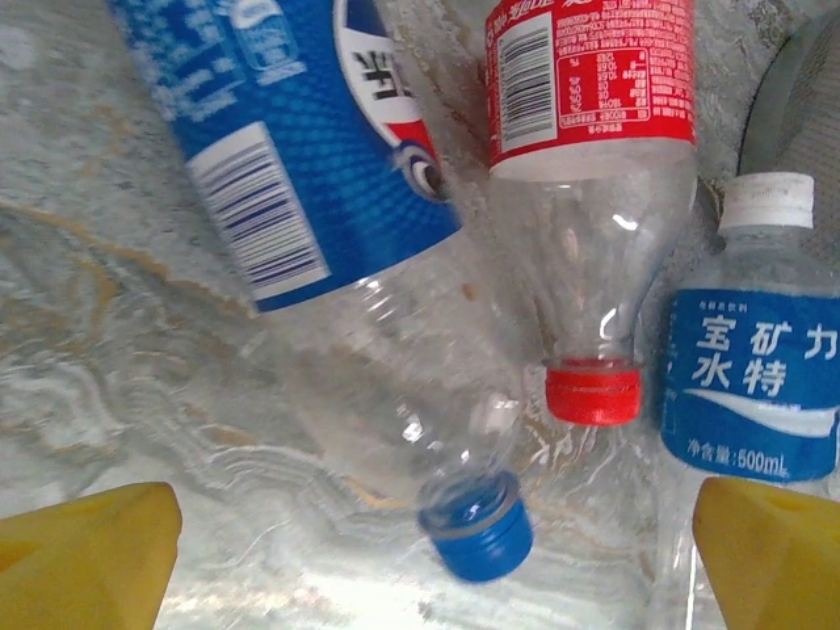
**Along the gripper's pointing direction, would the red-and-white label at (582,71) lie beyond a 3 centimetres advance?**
yep

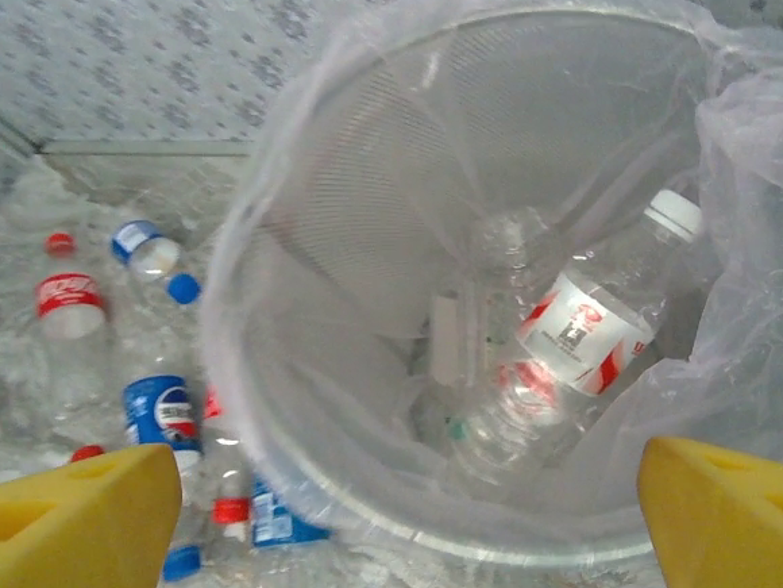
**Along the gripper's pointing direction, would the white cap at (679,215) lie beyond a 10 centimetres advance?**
yep

